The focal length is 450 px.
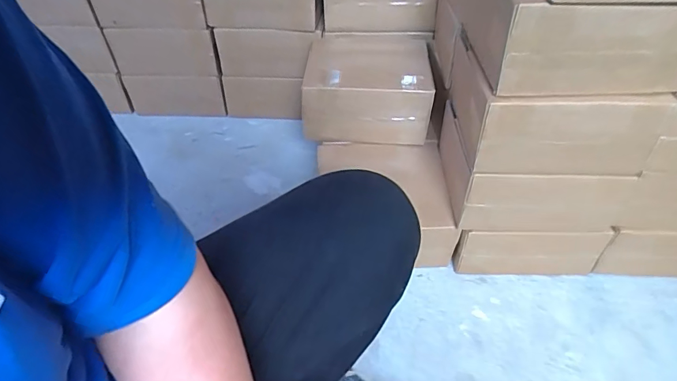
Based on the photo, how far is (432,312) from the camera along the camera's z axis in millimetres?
823

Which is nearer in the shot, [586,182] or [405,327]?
[586,182]

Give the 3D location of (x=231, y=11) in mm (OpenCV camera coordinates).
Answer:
(-245, -406, 1049)

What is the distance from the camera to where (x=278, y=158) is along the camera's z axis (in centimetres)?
111.1

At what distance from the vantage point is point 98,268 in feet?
0.787

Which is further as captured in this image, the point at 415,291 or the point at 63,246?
the point at 415,291

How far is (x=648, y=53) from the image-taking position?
57.0cm

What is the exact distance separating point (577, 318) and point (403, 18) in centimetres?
70.3

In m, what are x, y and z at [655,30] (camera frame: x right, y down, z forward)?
(0.376, -0.188, 0.546)

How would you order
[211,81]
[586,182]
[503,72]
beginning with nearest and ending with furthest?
[503,72], [586,182], [211,81]

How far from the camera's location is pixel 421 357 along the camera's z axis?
0.759 m

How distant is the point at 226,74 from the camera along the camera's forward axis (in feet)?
3.863

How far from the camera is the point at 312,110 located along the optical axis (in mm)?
908

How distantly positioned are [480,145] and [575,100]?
133mm

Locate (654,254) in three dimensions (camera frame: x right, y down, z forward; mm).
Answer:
(575, 118, 816)

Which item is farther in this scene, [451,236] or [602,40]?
[451,236]

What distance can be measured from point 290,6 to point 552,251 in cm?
74.2

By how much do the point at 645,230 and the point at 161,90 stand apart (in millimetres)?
1173

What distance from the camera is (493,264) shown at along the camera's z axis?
0.850 meters

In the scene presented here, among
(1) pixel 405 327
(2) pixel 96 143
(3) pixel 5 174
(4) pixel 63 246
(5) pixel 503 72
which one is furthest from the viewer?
(1) pixel 405 327

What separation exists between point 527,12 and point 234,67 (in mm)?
791

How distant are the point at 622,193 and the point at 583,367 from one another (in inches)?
11.51

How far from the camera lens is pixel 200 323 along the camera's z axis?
0.300m
